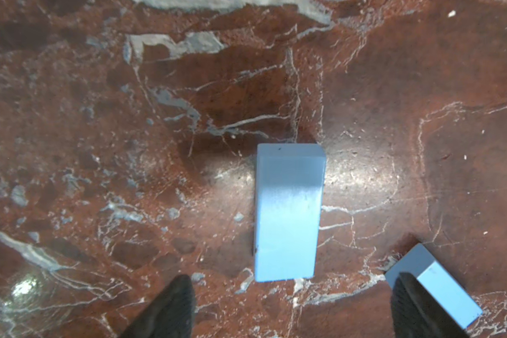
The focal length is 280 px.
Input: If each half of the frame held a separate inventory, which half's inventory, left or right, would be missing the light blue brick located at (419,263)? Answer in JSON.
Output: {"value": "left"}
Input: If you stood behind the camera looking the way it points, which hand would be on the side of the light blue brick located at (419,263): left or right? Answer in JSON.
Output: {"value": "right"}
